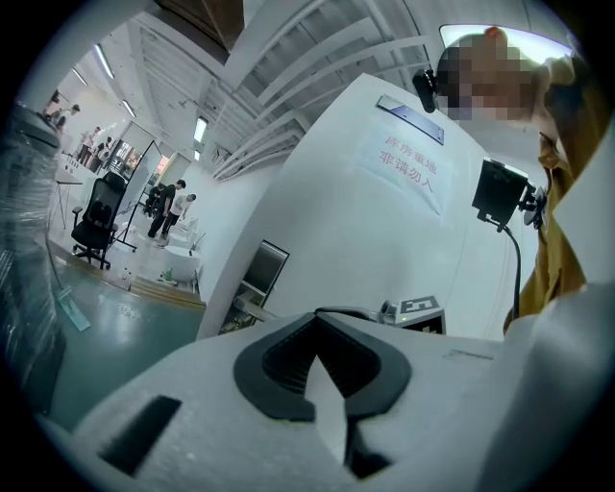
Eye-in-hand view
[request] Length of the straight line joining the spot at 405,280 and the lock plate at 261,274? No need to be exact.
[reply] 334 mm
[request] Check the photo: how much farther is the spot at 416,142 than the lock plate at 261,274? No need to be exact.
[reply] 49 mm
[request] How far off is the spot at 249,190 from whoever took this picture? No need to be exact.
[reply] 2202 mm
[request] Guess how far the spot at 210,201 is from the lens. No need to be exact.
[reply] 3541 mm
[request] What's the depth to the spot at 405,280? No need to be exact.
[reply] 307 mm
